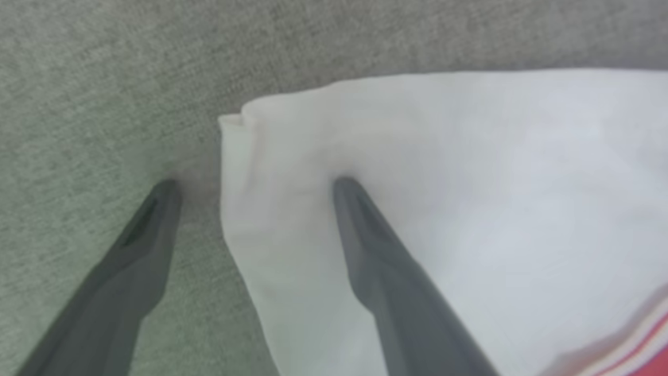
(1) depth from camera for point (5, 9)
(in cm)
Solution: approx. 7.8 cm
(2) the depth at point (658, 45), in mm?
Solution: approx. 109 mm
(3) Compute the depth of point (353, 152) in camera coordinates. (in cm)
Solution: approx. 10.2 cm
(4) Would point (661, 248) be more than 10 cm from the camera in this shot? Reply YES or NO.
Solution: YES
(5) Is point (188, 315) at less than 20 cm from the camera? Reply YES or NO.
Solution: YES
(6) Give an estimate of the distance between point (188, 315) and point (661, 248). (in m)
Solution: approx. 0.140 m
